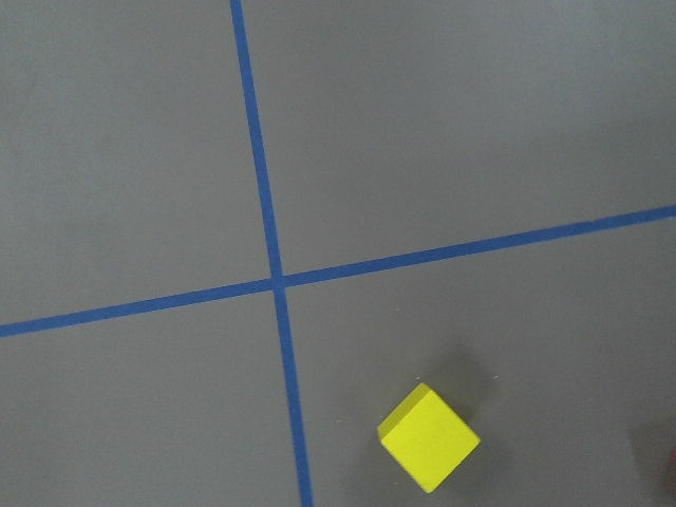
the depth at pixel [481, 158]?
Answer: ~0.43 m.
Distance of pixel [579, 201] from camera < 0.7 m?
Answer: Yes.
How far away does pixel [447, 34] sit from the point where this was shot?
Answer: ~0.45 m.
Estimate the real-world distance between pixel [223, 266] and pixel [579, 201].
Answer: ~0.31 m.
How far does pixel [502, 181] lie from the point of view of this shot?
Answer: ~0.43 m.
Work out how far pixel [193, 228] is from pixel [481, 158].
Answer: ~0.25 m.
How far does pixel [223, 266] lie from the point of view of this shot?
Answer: ~0.41 m.
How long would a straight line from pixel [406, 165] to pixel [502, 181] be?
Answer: ~0.08 m.
